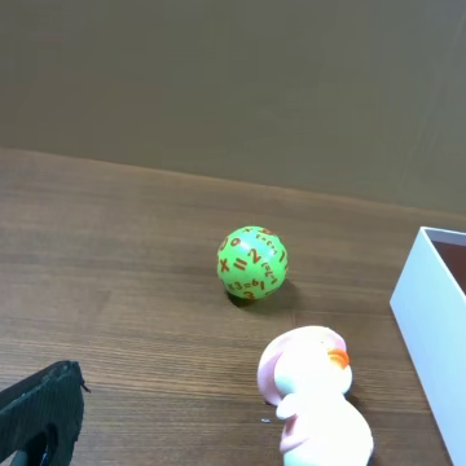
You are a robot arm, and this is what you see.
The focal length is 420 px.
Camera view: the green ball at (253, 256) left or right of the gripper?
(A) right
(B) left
(B) left
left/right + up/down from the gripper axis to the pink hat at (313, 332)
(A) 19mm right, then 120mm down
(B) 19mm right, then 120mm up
(A) 19mm right, then 120mm down
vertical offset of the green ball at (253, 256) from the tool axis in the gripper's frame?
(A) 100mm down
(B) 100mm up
(A) 100mm down
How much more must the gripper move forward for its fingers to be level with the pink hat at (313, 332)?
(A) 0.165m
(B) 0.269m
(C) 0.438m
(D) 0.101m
(A) 0.165m
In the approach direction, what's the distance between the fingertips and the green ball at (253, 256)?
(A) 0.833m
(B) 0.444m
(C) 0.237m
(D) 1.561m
(C) 0.237m
